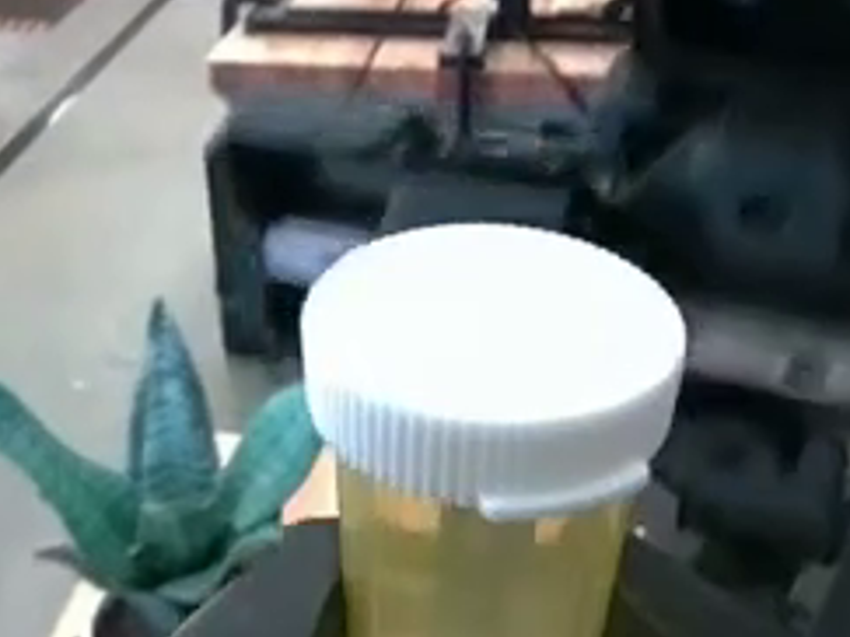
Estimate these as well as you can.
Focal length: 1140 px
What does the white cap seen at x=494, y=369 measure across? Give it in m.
0.028 metres
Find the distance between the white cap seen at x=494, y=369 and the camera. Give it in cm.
8.1 centimetres
